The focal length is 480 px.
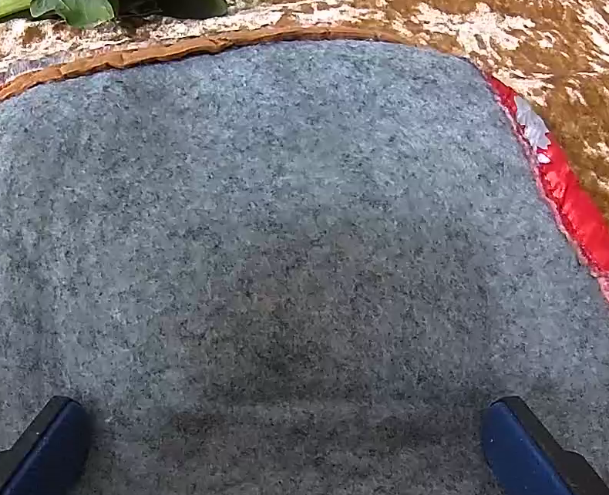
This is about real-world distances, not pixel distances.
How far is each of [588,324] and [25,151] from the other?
172 mm

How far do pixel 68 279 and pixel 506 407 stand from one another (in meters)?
0.110

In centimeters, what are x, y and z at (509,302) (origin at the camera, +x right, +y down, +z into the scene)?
(5.4, 1.4, 11.6)

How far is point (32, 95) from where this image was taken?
0.138 meters

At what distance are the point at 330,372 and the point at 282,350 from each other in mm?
12

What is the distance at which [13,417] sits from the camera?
0.305ft

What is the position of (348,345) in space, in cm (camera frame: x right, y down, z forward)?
(1.0, 2.3, 10.9)

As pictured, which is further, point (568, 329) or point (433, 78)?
point (433, 78)

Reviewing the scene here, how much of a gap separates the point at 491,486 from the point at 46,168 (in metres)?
0.145

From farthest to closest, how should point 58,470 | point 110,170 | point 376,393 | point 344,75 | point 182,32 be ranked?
point 182,32, point 344,75, point 110,170, point 376,393, point 58,470

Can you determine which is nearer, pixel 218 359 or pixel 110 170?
pixel 218 359

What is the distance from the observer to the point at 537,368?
109mm

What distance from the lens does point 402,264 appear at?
4.72 inches

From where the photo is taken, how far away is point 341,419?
0.331ft

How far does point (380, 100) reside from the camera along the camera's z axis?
0.473 ft

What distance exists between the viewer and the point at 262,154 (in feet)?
0.442

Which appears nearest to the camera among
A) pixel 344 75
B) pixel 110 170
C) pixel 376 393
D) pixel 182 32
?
pixel 376 393

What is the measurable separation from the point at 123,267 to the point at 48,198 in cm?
3.2

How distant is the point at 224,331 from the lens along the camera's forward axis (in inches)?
4.31

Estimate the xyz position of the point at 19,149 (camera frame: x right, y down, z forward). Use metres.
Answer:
(-0.087, -0.031, 0.124)

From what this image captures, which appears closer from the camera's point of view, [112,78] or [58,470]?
[58,470]

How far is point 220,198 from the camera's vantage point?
0.417 feet
